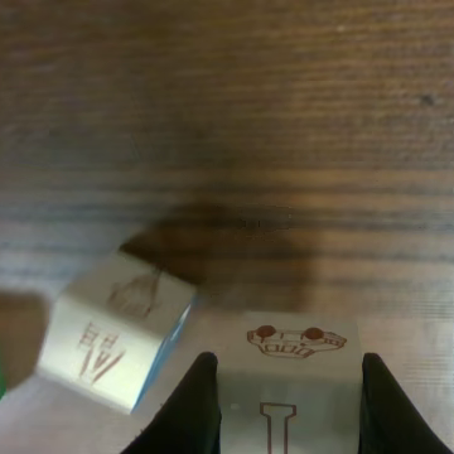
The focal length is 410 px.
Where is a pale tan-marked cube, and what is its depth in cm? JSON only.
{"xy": [289, 355], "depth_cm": 9.1}
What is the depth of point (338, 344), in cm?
9.6
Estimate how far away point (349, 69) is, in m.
0.108
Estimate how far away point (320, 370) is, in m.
0.087
